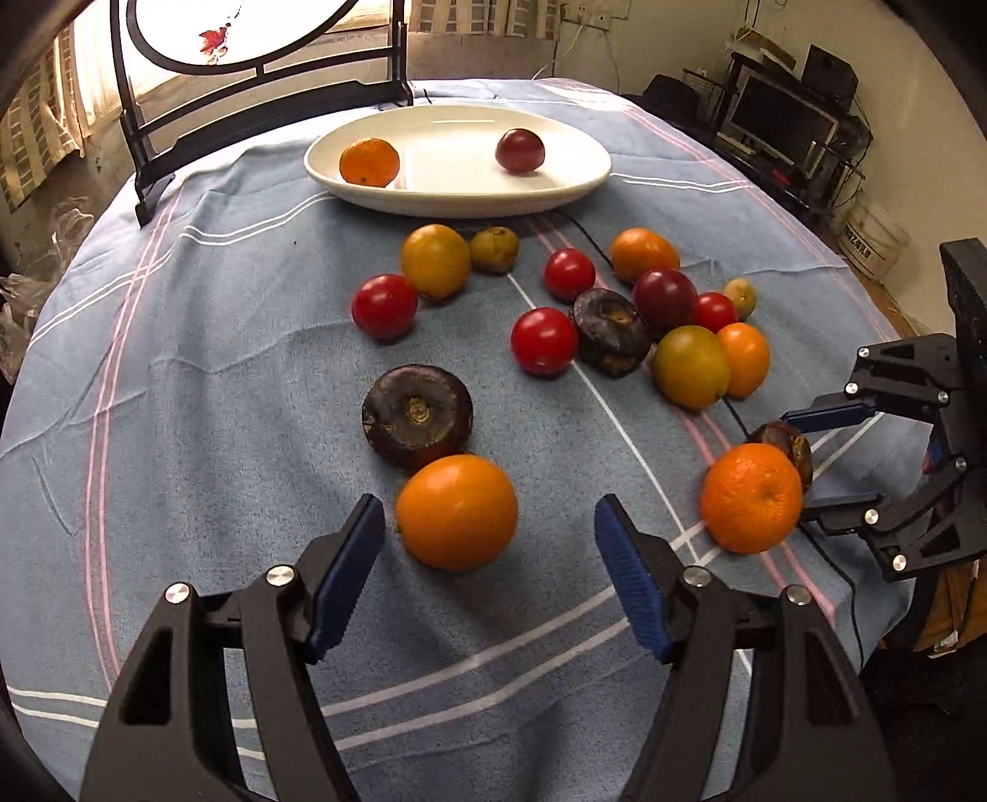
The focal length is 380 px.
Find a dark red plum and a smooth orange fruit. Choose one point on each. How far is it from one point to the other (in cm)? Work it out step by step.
Dark red plum: pixel (520, 150), depth ≈ 24.9 cm
Smooth orange fruit: pixel (457, 511), depth ≈ 10.6 cm
Gap across the image ≈ 23.4 cm
Depth gap = 24.9 − 10.6 = 14.3 cm
Distance = √(gap across the image² + depth gap²) = √(23.4² + 14.3²) = 27.4 cm
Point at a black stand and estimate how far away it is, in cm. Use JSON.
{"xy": [269, 115], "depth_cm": 29.7}
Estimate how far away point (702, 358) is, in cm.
14.7
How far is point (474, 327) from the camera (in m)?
0.19
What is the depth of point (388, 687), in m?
0.10
